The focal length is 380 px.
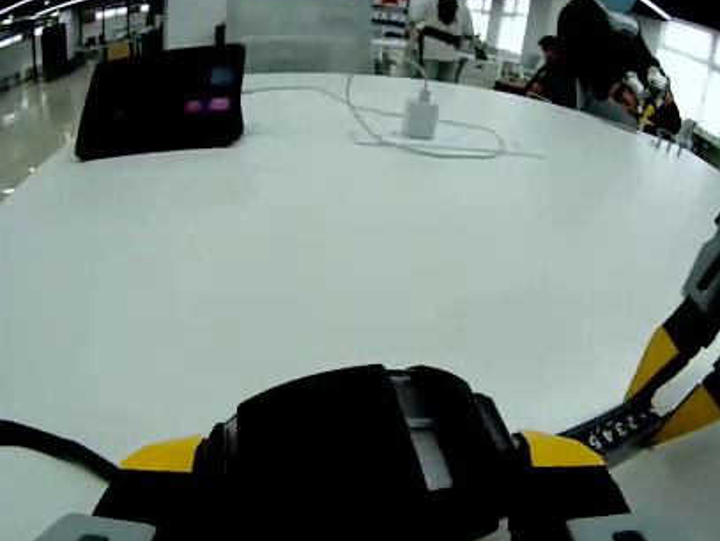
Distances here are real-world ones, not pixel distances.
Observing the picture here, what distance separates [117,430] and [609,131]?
1.35 metres

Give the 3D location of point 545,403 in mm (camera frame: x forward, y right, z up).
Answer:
(178, 101, -74)

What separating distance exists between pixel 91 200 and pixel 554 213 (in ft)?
1.63

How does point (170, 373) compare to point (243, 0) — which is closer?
point (170, 373)

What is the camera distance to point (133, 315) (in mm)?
199

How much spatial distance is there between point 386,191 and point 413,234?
78mm

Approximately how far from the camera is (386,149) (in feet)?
1.53

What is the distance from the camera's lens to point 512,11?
195.44 inches

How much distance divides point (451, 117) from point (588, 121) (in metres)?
0.74

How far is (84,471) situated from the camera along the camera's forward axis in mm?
115

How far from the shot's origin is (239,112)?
0.42m

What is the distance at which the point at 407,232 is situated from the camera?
11.92 inches

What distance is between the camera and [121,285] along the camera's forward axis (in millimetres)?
219

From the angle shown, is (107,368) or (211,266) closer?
(107,368)

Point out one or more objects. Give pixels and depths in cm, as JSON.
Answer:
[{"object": "blade", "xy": [612, 430], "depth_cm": 14.3}, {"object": "black tape measure case", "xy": [356, 474], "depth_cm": 6.7}]

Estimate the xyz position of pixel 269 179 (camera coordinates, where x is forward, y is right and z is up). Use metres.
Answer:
(0.362, -0.091, 0.091)

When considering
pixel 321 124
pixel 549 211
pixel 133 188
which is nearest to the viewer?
pixel 133 188

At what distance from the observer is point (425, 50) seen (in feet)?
7.90
